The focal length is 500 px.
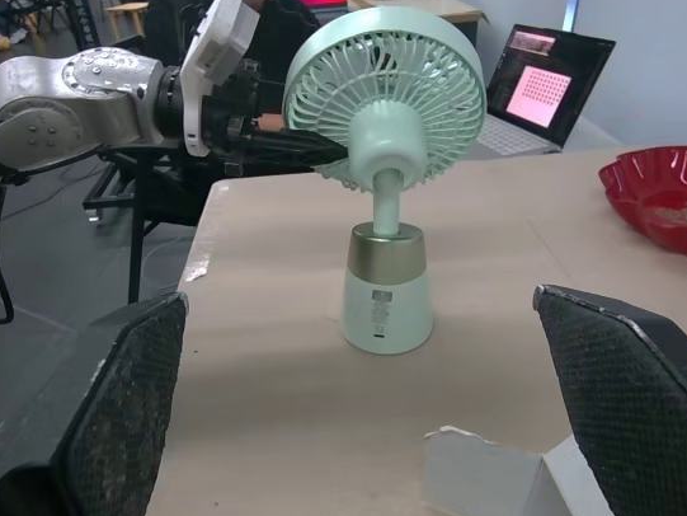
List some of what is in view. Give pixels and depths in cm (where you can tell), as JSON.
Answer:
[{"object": "person", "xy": [283, 47]}, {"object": "fan", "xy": [385, 207], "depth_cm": 37.0}]

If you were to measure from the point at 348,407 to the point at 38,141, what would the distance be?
0.28 m

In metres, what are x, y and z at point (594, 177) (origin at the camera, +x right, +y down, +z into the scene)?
(0.324, -0.104, 0.657)

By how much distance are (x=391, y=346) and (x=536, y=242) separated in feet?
0.75

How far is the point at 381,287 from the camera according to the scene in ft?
1.27

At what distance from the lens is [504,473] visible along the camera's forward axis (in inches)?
10.17

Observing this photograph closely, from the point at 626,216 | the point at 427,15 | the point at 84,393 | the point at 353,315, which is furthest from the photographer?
the point at 626,216

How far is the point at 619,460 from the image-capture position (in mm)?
77

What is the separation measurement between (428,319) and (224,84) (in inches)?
9.45

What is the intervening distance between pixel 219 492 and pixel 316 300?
0.655ft

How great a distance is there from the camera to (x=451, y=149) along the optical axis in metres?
0.37

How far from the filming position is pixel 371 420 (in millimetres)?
360

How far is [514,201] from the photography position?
2.017 feet

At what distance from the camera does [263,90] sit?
1.102 feet

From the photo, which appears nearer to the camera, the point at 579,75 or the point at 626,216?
the point at 626,216

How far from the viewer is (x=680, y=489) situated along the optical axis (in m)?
0.07

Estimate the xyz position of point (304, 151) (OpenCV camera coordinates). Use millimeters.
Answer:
(-28, -74, 350)

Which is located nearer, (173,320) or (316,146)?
(173,320)
